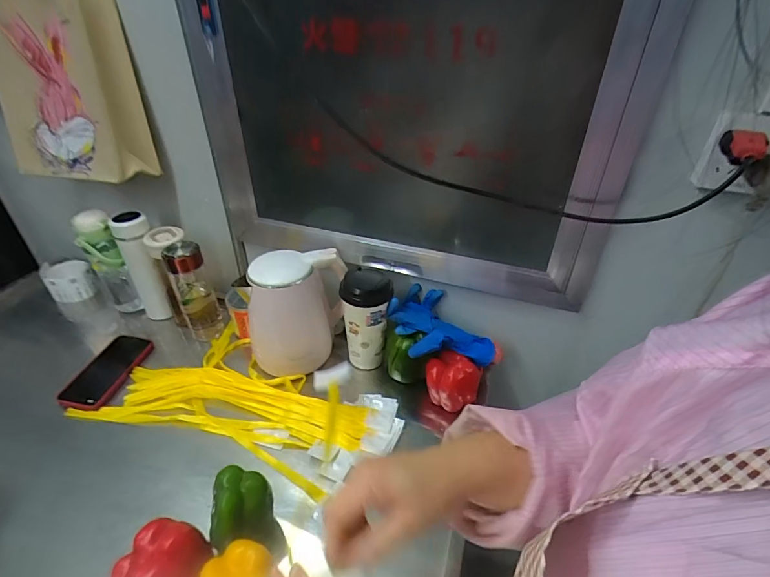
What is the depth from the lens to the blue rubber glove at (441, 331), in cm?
69.3
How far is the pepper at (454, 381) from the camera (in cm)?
67.7
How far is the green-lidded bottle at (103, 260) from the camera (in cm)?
83.3
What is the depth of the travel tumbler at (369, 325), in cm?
73.6
